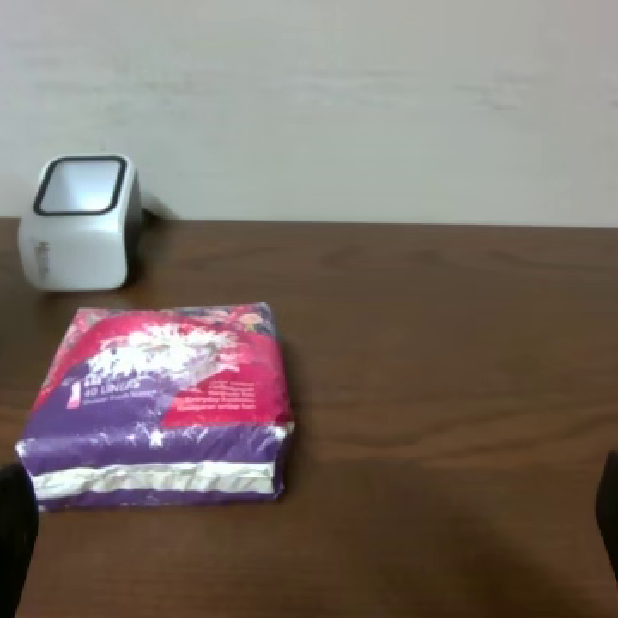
Prompt: whats the distance gripper tips -> the white scanner seen at <81, 222>
I need it in cm. Tell me briefly.
Response: 41.9 cm, roughly.

